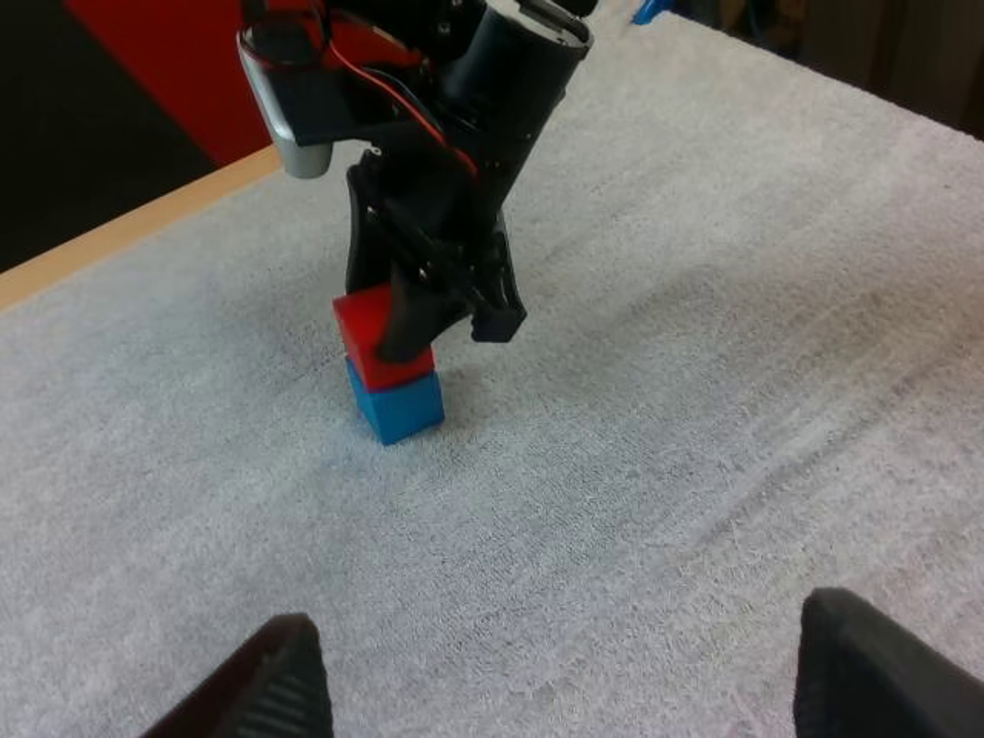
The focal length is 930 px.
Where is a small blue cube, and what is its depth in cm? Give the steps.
Location: (408, 408)
Edges: (357, 404), (437, 381)
Size in the image = sqrt((437 - 357)**2 + (404 - 381)**2) = 83 px
Physical size ~ 4.7 cm
Distance from the camera = focal length * physical size / size in the image = 930 * 4.7 / 83 = 52.7 cm
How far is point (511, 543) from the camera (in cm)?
46.0
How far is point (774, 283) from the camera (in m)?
0.571
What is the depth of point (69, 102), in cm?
87.3
